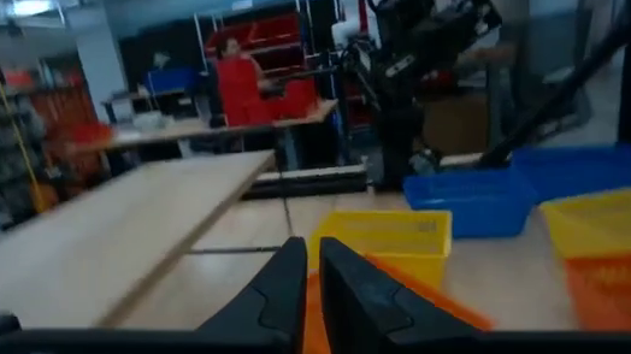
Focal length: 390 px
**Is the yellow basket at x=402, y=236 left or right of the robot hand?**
Right.

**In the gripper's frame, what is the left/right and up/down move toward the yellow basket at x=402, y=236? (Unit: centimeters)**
13.7 centimeters to the right, then 16.3 centimeters down.

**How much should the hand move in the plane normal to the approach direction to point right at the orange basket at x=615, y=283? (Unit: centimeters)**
27.4 centimeters to the right, then 13.2 centimeters down.

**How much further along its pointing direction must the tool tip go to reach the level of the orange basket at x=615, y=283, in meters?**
0.188 meters.

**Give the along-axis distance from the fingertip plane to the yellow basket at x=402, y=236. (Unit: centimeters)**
33.9 centimeters.

